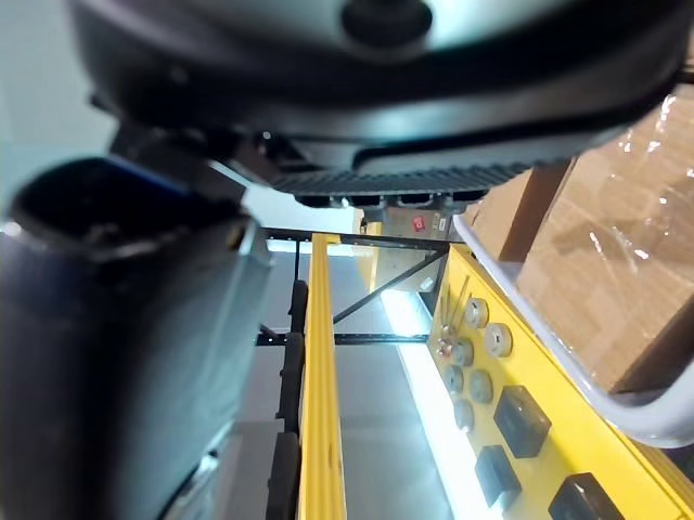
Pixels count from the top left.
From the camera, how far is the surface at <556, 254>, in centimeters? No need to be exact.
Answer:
25
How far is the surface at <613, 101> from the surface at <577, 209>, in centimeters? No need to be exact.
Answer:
22
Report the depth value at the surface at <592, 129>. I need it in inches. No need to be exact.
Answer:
2
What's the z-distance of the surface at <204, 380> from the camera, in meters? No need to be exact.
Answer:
0.06
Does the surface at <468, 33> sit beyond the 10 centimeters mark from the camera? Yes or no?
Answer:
No.
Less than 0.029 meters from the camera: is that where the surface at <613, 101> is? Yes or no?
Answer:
No.
